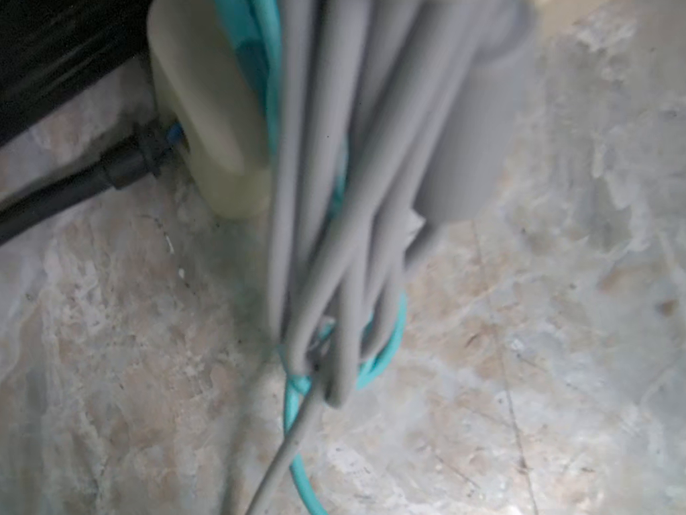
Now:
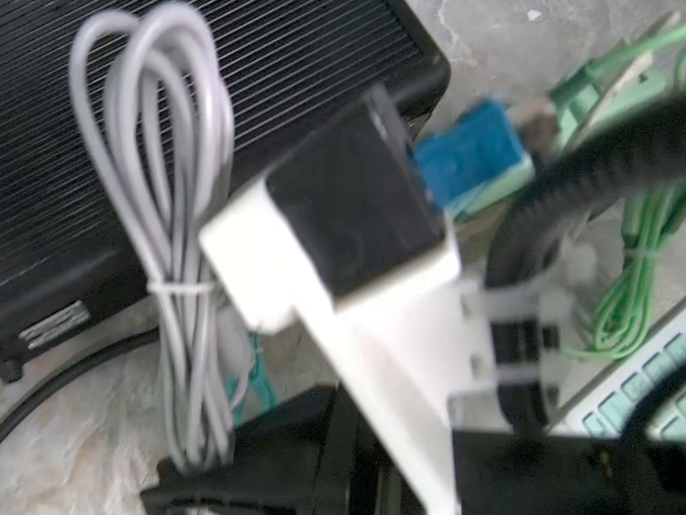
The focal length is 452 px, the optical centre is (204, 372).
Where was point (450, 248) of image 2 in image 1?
moved
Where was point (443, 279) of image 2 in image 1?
moved
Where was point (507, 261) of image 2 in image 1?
moved
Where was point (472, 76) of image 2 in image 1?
out of view
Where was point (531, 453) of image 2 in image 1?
moved
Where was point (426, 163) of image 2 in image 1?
moved
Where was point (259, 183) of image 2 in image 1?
moved
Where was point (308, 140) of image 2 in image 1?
moved
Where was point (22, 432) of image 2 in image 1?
out of view
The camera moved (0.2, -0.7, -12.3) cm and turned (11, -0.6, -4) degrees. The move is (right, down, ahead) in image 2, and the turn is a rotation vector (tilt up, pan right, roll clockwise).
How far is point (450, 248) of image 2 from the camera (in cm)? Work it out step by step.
In image 1: it moved, so can't triangulate
Depth ≈ 8.8 cm
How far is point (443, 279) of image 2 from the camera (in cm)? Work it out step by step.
In image 1: it moved, so can't triangulate
Depth ≈ 9.1 cm
